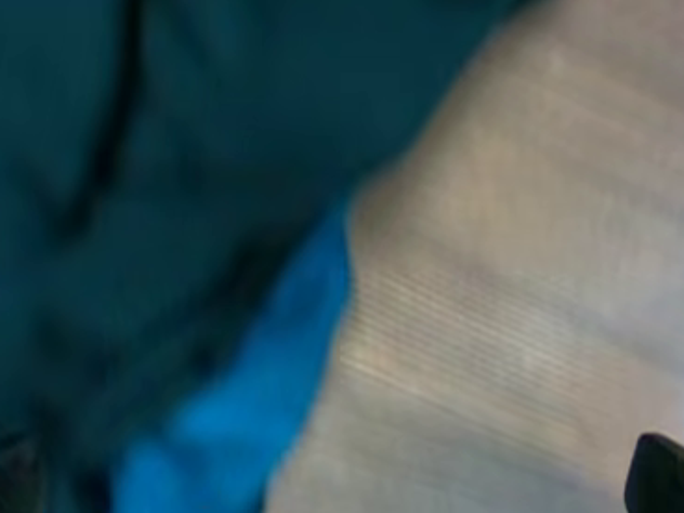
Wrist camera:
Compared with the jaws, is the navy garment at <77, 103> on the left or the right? left
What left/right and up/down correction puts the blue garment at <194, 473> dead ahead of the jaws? left by 3.9 centimetres / down by 5.3 centimetres
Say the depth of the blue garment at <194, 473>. 16.2 centimetres
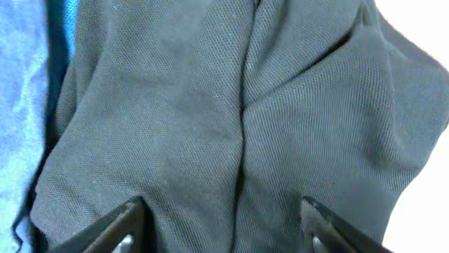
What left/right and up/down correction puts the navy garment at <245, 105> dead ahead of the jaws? right by 0.9 centimetres / up by 4.1 centimetres
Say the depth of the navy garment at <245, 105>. 8.7 centimetres
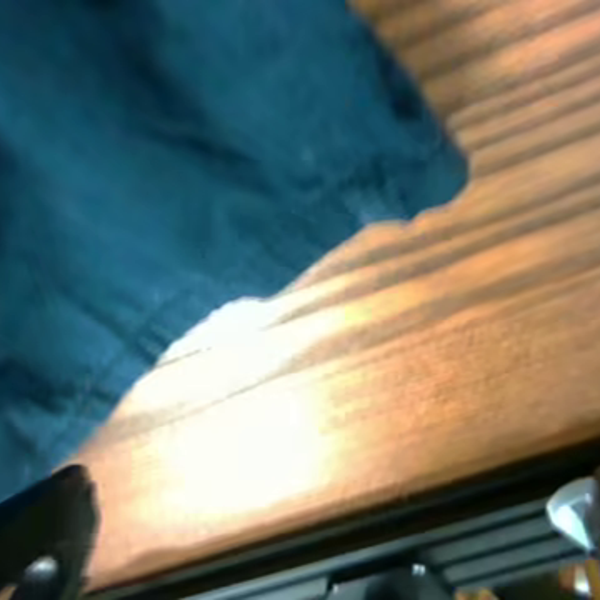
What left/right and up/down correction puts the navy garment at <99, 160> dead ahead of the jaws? left by 6.0 centimetres / up by 4.5 centimetres
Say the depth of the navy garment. 13.3 centimetres
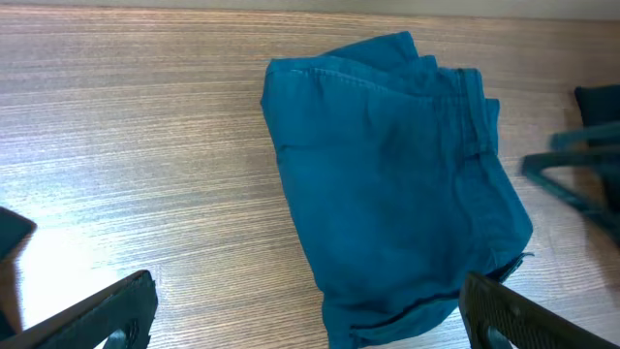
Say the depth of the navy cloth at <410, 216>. 31.1 centimetres
